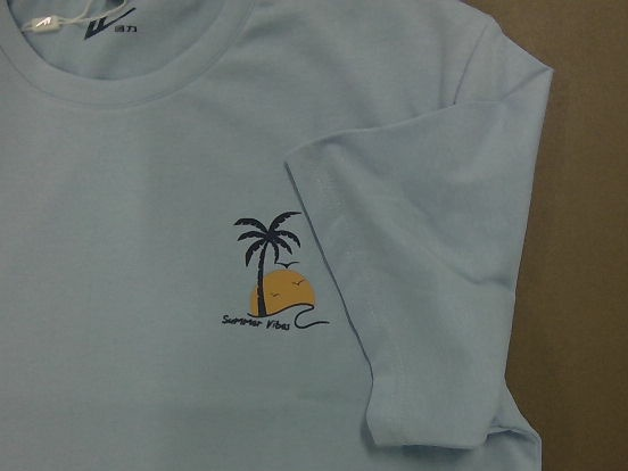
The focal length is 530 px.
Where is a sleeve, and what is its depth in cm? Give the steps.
Pixel: (415, 204)
Edges: (306, 214), (521, 244)
Apparent size = sqrt((521 - 306)^2 + (244 - 214)^2) = 217 px
True size ≈ 12.4 cm
Distance = focal length * true size / apparent size = 530 * 12.4 / 217 = 30.3 cm
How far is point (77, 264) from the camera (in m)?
0.31
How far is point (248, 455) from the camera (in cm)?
29.2
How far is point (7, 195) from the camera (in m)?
0.32
